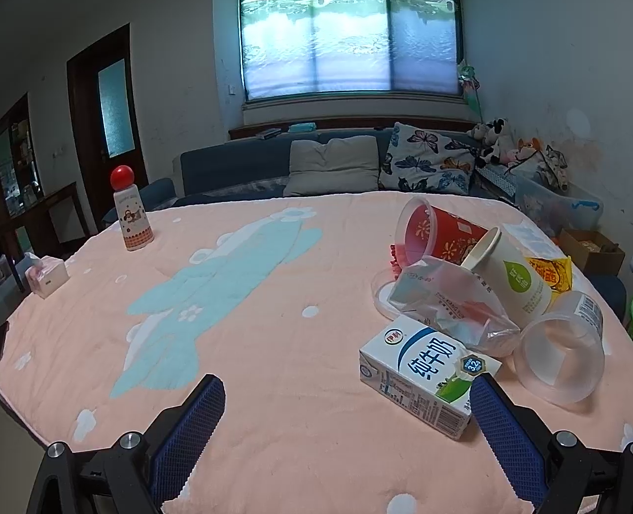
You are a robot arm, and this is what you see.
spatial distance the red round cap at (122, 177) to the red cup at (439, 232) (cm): 62.2
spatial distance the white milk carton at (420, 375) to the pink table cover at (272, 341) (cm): 17.1
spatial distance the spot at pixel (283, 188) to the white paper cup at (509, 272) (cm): 190.5
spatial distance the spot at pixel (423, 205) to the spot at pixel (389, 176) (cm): 161.8
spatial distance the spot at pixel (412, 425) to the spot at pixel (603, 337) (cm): 29.1
